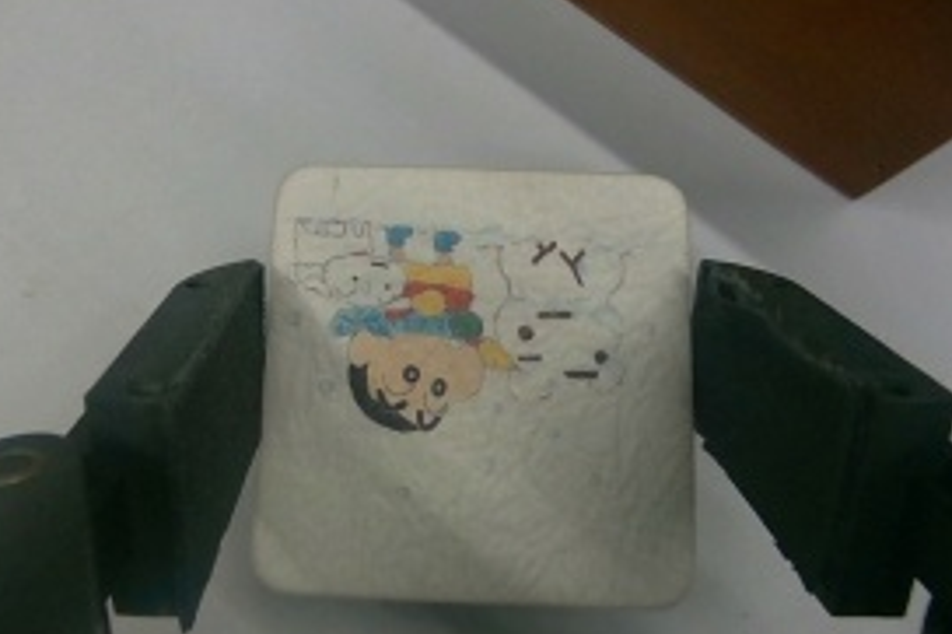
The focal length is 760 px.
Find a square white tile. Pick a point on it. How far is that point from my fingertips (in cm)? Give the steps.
Where the fingertips would meet: pixel (468, 313), depth ≈ 11.2 cm
Square white tile: pixel (477, 443), depth ≈ 8.4 cm
Forward = object depth - fingertip depth = 8.4 - 11.2 = -2.8 cm
Right of the fingertips ≈ -0.1 cm
Down from the fingertips ≈ 1.3 cm
Straight-line distance = √(forward² + right² + down²) = √((-2.8)² + (-0.1)² + 1.3²) = 3.1 cm
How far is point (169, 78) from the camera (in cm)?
14.2
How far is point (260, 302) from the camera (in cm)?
8.9
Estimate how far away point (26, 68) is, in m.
0.14
